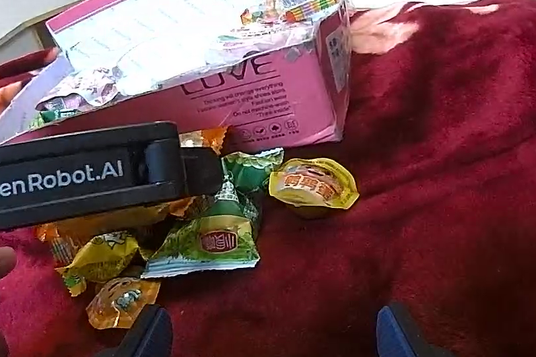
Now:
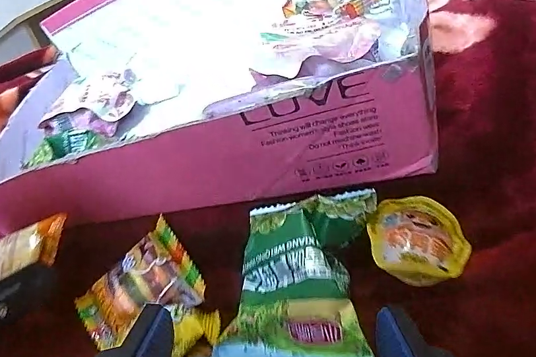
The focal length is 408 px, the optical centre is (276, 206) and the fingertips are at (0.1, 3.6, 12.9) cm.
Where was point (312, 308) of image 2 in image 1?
[217, 221]
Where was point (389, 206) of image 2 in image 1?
[295, 162]
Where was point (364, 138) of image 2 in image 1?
[275, 108]
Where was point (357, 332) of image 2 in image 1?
[249, 240]
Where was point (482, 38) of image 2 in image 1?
[404, 40]
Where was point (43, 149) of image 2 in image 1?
[37, 120]
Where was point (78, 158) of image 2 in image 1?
[61, 121]
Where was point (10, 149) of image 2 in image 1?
[10, 125]
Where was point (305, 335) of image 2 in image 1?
[211, 245]
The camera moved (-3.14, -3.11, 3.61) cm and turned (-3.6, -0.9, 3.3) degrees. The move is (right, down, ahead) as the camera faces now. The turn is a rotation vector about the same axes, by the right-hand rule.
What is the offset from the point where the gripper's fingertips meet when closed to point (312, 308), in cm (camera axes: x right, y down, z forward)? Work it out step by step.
In image 1: (217, 221)
Lens distortion: small
Corrected for the turn = (217, 221) rotated by (3.6, 0.9, -3.3) degrees = (224, 199)
Disparity in y = 199 - 308 = -109 px
Pixels from centre = 199 - 206 = -7 px
Depth = (focal length · move down - pixels from centre · move ahead) / disparity = (408 · (-3.11) - (-7) · 3.61) / (-109) = (-1268.88 - (-25.27)) / (-109) = -1243.61 / (-109) = 11.4 cm
Right of the camera = (x - centre x) · depth / focal length = (312 - 276) · 11.4 / 408 = 1.0 cm
Down from the camera = (y - centre y) · depth / focal length = (308 - 206) · 11.4 / 408 = 2.9 cm
Offset = (right, down, depth) - fingertips = (1.0, 2.9, 11.4) - (0.1, 3.6, 12.9) = (0.9, -0.7, -1.5) cm
Between the fingers? maybe
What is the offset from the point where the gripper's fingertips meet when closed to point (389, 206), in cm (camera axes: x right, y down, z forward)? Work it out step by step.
In image 1: (295, 162)
Lens distortion: small
Corrected for the turn = (295, 162) rotated by (3.6, 0.9, -3.3) degrees = (298, 135)
Disparity in x = 298 - 389 = -91 px
Pixels from centre = 298 - 276 = 22 px
Depth = (focal length · move right - pixels from centre · move ahead) / disparity = (408 · (-3.14) - 22 · 3.61) / (-91) = (-1281.12 - 79.42) / (-91) = -1360.54 / (-91) = 15.0 cm
Right of the camera ≈ 4.3 cm
Down from the camera ≈ 0.0 cm
Offset = (right, down, depth) - fingertips = (4.3, 0.0, 15.0) - (0.1, 3.6, 12.9) = (4.2, -3.6, 2.1) cm
Between the fingers? no
